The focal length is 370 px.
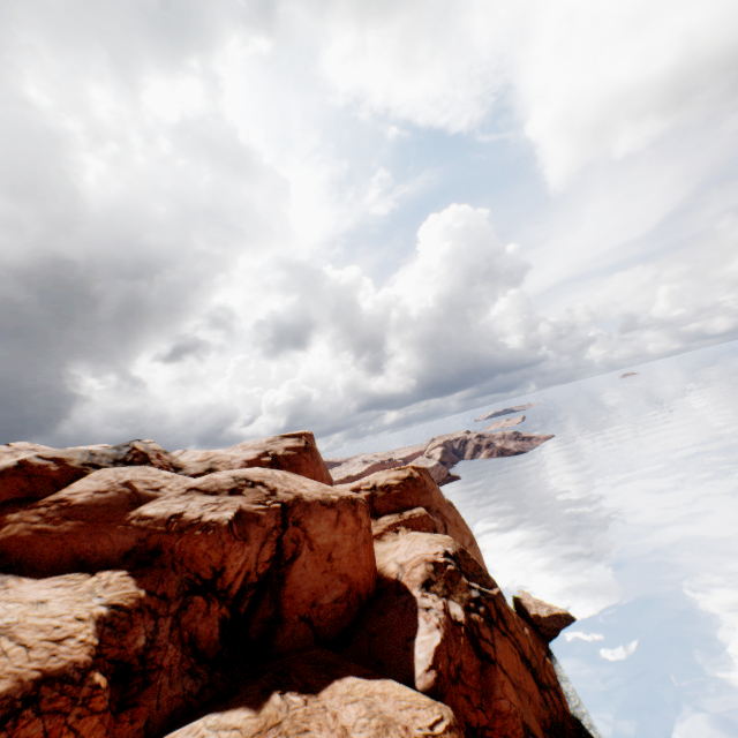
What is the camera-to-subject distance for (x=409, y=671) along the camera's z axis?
20.8 m

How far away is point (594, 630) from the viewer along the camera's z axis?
38531mm

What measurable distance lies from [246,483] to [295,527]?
4.83 meters

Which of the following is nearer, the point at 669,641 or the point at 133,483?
the point at 133,483

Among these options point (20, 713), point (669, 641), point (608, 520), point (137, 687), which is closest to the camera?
point (20, 713)

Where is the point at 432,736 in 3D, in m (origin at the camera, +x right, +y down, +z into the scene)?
(2.77, 15.87, 15.95)

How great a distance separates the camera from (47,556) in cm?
1964

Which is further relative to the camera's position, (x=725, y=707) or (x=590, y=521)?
(x=590, y=521)

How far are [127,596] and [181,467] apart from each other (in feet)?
40.6

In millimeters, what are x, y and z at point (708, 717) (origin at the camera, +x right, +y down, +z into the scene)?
(24633, 25302, 26766)

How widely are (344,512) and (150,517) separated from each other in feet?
43.9

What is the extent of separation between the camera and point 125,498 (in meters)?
23.2

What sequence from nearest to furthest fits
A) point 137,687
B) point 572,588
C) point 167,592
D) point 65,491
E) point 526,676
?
point 137,687, point 167,592, point 65,491, point 526,676, point 572,588

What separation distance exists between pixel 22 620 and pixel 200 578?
25.7 feet

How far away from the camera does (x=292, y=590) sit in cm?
2459

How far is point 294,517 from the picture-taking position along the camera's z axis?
26.3 metres

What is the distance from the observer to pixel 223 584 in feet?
69.4

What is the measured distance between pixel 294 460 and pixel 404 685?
20219 millimetres

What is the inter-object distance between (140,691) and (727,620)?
159 ft

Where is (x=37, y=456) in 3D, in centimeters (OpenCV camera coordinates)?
(-2212, 581, 2462)

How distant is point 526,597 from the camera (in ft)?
155

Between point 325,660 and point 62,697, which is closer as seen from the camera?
point 62,697

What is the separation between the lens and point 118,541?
20.8 m
